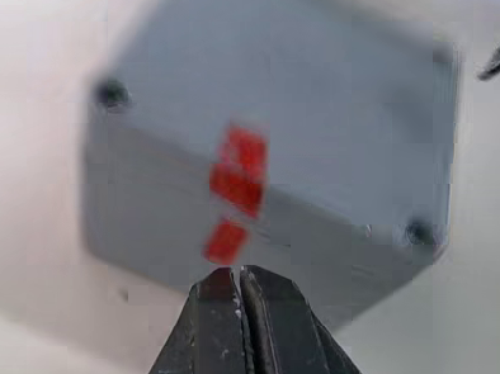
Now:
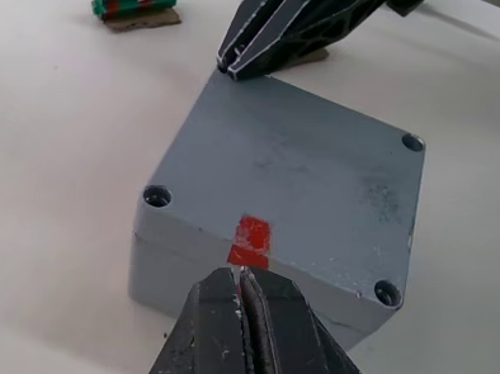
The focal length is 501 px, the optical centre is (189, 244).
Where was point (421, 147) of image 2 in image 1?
[455, 67]
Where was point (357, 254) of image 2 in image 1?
[386, 185]
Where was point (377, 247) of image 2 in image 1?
[410, 178]
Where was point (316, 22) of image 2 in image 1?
out of view
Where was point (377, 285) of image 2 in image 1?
[409, 229]
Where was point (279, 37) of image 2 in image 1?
out of view
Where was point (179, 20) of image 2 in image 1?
out of view
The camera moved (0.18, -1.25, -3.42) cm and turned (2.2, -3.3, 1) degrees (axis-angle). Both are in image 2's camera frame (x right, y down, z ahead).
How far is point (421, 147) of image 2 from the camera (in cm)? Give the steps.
In image 1: (455, 67)
Lens distortion: small
Without the rotation = (455, 67) rotated by (-2.2, 3.3, -1) degrees = (486, 78)
Shift in y = 78 − 147 = -69 px
Pixels from centre = 78 − 244 = -166 px
Depth = (focal length × move down − pixels from centre × move ahead) / shift = (501 × (-1.25) − (-166) × (-3.42)) / (-69) = (-626.25 − 567.72) / (-69) = -1193.97 / (-69) = 17.3 cm
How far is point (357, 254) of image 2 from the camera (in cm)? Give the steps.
In image 1: (386, 185)
Lens distortion: small
Without the rotation = (386, 185) rotated by (-2.2, 3.3, -1) degrees = (418, 199)
Shift in x = 418 − 357 = 61 px
Pixels from centre = 418 − 189 = 229 px
Depth = (focal length × move right − pixels from centre × move ahead) / shift = (501 × 0.18 − 229 × (-3.42)) / 61 = (90.18 − (-783.18)) / 61 = 873.36 / 61 = 14.3 cm
